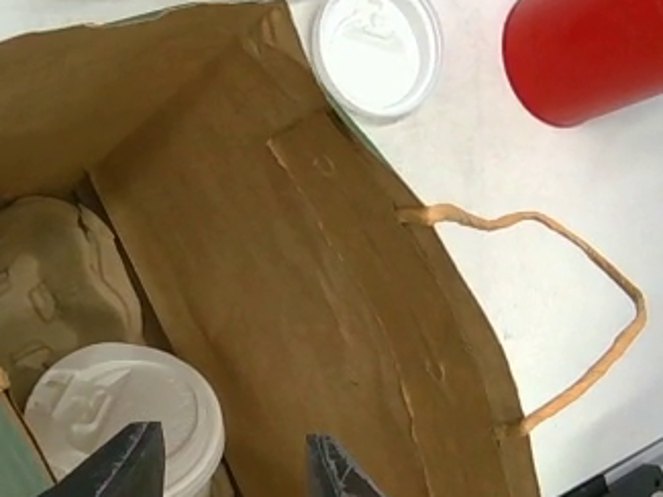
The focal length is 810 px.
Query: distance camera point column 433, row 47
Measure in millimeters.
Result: about 567 millimeters
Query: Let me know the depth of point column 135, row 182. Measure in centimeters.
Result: about 36.5 centimeters
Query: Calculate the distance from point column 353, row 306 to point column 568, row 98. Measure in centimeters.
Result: about 38.0 centimeters
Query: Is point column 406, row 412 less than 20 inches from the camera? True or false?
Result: true
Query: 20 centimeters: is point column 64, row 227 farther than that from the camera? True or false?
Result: true
